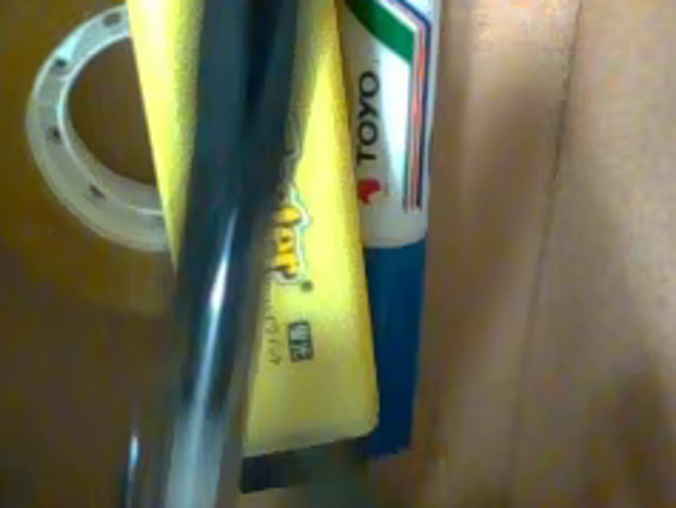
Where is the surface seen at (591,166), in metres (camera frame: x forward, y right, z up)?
(0.154, 0.039, 0.014)

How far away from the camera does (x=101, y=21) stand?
121mm

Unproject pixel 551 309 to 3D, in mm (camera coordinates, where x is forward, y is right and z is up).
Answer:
(169, 35, -9)

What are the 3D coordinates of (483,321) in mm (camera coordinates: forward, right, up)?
(172, 24, -11)

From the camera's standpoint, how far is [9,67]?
120 millimetres

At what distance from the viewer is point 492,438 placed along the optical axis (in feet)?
0.597

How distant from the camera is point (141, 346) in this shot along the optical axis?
0.497 feet

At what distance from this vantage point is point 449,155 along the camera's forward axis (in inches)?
6.19

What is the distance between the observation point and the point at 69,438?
15.6 cm

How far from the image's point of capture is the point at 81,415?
155 millimetres

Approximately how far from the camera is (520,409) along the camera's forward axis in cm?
18.0

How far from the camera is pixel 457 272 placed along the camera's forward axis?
0.166 metres
